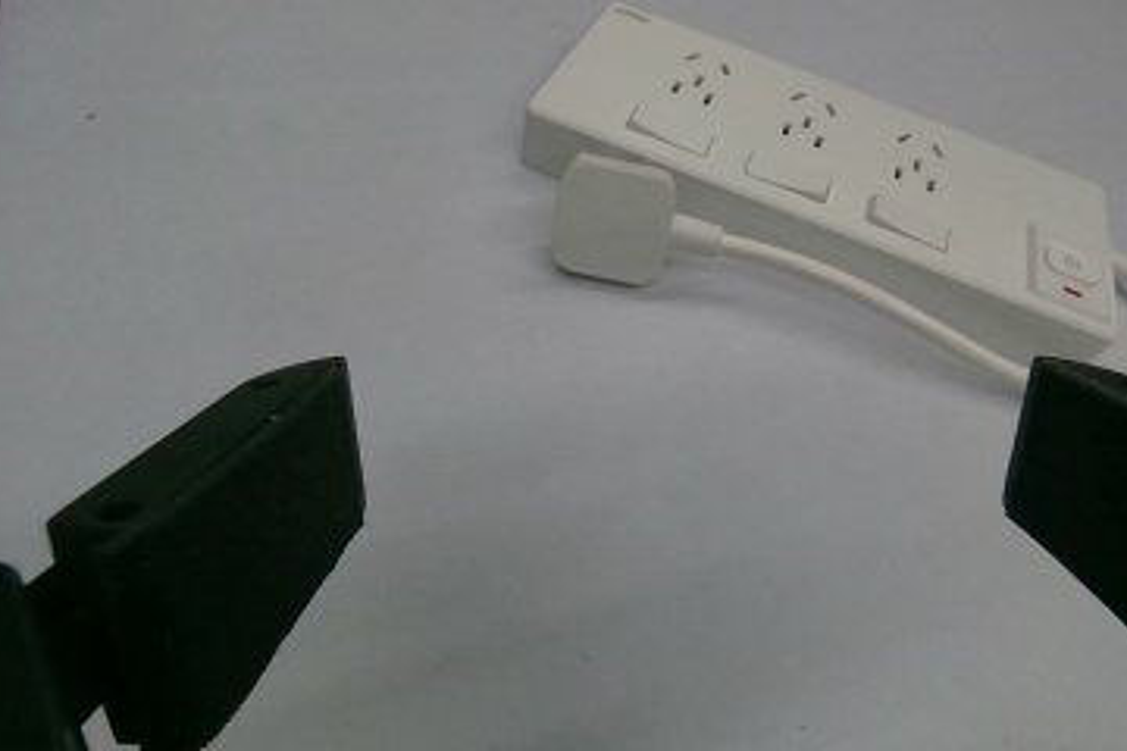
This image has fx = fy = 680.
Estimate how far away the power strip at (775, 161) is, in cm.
23.7
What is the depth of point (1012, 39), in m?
0.38
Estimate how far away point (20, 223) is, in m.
0.20
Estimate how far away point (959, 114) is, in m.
0.33
